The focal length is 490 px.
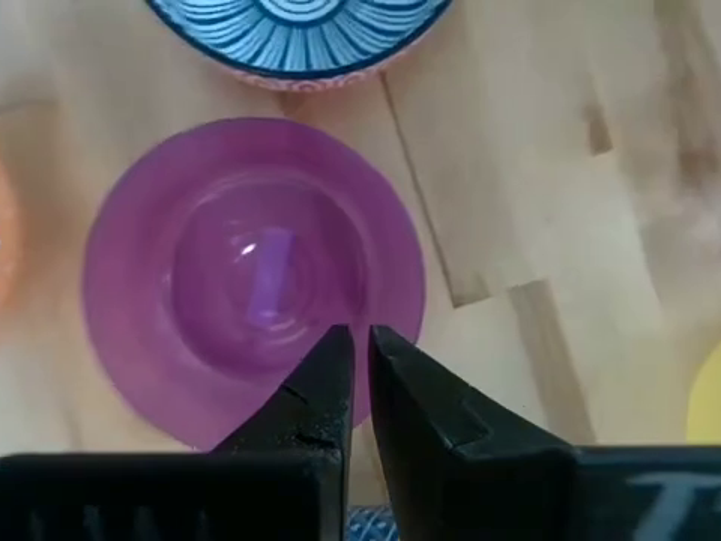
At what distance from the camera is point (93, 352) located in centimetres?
19.5

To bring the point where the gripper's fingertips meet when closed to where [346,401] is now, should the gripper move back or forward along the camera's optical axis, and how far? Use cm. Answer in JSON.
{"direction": "back", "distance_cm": 3.8}

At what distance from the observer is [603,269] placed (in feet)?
0.701

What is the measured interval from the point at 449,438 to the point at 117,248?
0.174 m

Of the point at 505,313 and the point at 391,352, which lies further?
the point at 505,313

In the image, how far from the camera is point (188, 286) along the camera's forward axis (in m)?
0.197

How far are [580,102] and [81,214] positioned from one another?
0.210 m

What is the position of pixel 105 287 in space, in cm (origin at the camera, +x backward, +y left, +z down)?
(-19.3, 10.5, 0.7)

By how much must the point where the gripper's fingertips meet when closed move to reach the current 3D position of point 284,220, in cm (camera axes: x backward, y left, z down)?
(-8.8, 3.3, -3.9)

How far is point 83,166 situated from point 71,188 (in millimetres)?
11

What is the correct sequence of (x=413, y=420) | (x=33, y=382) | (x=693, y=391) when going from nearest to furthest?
(x=413, y=420) → (x=33, y=382) → (x=693, y=391)

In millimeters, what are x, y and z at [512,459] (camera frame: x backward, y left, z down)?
(-46, -14, 17)

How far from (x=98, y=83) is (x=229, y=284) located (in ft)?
0.322

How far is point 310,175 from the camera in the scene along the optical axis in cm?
19.7

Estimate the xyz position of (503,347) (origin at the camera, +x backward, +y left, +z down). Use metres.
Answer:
(-0.212, -0.060, 0.033)

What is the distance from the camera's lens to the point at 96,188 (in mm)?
193

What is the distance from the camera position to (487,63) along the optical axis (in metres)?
0.203

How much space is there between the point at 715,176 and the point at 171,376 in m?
0.242

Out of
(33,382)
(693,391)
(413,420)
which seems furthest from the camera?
(693,391)

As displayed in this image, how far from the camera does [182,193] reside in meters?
0.193

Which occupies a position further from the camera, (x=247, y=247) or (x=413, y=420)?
(x=247, y=247)

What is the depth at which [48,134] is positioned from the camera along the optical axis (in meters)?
0.190

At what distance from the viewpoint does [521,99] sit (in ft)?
0.674

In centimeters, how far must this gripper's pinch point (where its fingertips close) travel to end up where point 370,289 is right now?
9.4

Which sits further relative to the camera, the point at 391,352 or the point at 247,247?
the point at 247,247

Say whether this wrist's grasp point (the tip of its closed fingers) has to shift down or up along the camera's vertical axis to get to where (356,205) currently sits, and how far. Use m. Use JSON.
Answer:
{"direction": "up", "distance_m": 0.045}
